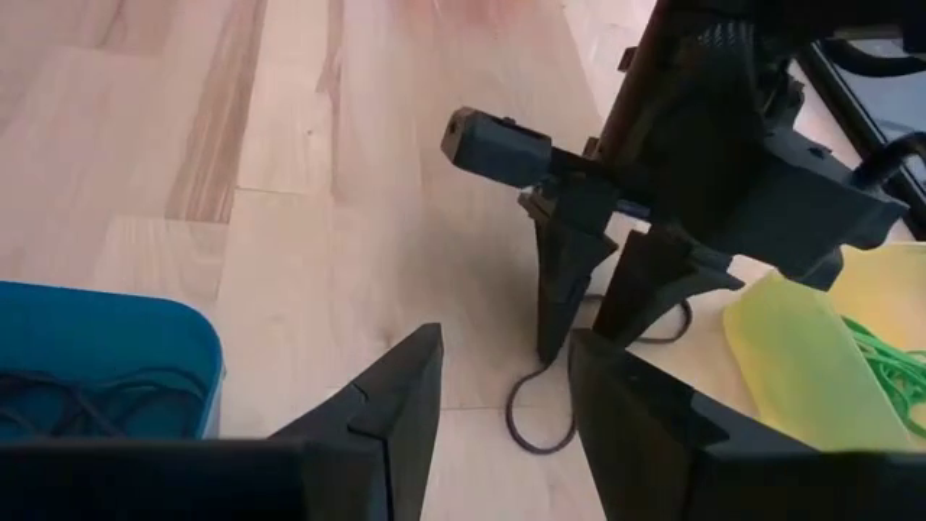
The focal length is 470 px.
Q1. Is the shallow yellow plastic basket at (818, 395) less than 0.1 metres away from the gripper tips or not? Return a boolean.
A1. False

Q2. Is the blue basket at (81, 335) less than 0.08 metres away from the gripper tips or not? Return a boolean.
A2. False

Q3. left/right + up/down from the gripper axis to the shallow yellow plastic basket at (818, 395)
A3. Right: 0.160 metres and down: 0.083 metres

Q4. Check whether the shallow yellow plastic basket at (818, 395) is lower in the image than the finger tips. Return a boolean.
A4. True

